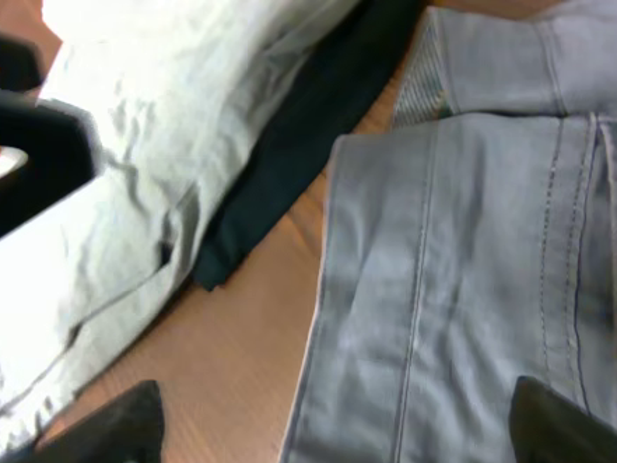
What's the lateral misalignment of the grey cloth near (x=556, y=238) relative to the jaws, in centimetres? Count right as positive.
6.8
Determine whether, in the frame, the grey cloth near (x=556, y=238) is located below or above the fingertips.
above
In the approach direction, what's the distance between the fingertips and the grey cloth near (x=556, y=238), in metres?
0.055
